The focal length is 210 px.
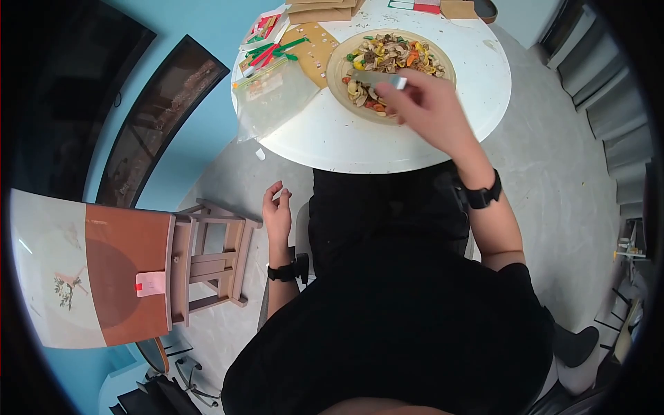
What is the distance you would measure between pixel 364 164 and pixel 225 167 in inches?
44.71

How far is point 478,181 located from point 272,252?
0.407 m

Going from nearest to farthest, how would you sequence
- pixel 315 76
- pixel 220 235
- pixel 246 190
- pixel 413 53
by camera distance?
pixel 413 53 → pixel 315 76 → pixel 246 190 → pixel 220 235

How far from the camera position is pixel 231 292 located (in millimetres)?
1089

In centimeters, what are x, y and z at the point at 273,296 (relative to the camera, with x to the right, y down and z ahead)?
(-14.3, 19.7, 44.0)

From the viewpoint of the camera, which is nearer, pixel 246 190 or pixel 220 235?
pixel 246 190

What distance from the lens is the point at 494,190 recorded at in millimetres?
228

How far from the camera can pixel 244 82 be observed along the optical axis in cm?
48.4

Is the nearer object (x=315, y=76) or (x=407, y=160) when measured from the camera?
(x=407, y=160)

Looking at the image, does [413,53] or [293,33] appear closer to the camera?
[413,53]

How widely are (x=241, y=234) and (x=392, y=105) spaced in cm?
107.4

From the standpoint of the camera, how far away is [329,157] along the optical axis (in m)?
0.449

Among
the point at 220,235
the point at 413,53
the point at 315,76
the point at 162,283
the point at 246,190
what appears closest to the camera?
the point at 413,53

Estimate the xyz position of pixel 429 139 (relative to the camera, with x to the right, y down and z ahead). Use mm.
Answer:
(109, -83, 221)

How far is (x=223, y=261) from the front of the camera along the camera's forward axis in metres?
0.991

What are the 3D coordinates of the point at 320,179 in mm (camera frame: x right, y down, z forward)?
(-45, -88, 600)

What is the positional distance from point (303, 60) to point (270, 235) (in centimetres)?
47.7

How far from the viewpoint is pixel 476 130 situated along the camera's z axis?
381mm

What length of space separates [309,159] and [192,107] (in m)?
0.880

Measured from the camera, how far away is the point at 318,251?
61.9cm

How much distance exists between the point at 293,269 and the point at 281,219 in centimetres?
11.8

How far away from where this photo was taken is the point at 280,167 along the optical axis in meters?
1.150

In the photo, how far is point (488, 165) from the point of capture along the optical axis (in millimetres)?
225
